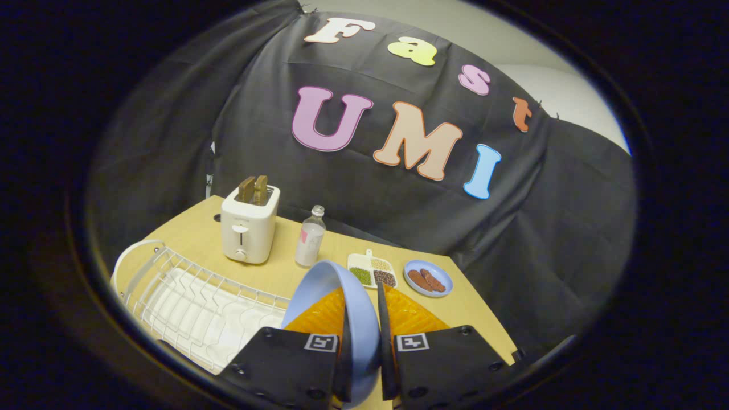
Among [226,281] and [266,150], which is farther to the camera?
[266,150]

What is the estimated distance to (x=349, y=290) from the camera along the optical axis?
0.116m

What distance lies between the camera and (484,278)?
3.061ft

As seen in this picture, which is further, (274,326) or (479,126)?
(479,126)

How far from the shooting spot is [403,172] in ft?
2.548

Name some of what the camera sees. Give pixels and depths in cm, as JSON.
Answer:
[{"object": "light blue plate", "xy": [361, 323], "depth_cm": 8.7}, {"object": "wooden table", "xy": [478, 319], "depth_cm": 45.5}, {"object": "small blue dish", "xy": [428, 278], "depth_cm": 61.1}, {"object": "small square black-and-white marker", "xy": [320, 342], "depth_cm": 5.9}, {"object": "small divided tray", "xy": [372, 266], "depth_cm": 57.7}, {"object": "white toaster", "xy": [249, 223], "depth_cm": 35.5}]

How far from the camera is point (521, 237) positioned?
81.3 centimetres

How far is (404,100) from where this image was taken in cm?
65.1

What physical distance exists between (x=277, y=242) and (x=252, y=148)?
1.581 feet

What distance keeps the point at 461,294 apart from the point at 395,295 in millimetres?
639

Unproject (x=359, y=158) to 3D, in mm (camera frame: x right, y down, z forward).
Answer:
(-39, -254, 737)

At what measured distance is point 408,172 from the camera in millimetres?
780

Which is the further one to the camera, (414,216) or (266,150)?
(414,216)

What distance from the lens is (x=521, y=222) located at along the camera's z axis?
2.764 ft

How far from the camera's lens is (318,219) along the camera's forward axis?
1.467 ft

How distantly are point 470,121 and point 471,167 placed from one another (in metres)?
0.277

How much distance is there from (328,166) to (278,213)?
1.140ft

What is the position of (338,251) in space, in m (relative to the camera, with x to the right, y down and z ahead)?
(-0.103, 0.154, 0.615)
